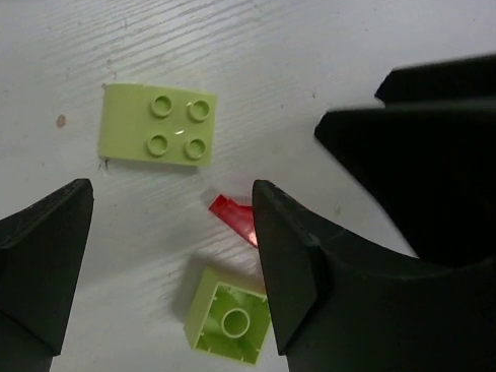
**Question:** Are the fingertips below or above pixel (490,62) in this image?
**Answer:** below

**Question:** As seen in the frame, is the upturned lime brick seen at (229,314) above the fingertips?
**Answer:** no

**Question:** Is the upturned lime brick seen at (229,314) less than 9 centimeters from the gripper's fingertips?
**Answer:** yes

